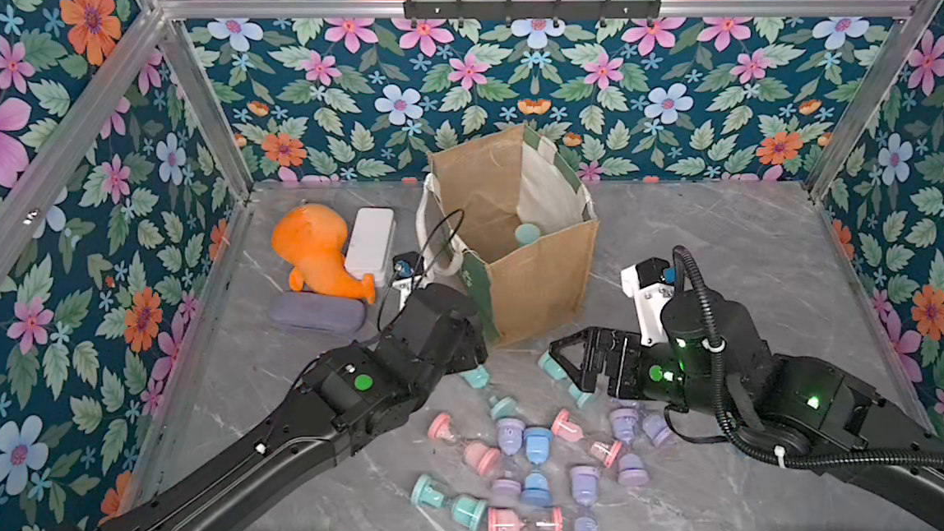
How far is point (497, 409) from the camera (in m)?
0.89
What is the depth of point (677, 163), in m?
1.23
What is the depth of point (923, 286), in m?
0.98
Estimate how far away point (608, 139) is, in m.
1.18
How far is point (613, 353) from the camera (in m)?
0.60
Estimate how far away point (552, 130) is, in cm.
116.2
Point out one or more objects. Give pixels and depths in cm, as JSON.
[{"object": "teal hourglass near bag", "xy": [502, 408], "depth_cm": 89.4}, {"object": "purple hourglass", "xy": [509, 431], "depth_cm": 87.0}, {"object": "white rectangular box", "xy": [373, 231], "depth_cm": 108.6}, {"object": "black hook rail", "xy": [609, 10], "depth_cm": 93.4}, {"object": "orange plush toy", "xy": [311, 238], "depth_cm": 105.2}, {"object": "blue hourglass", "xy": [537, 440], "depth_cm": 87.7}]
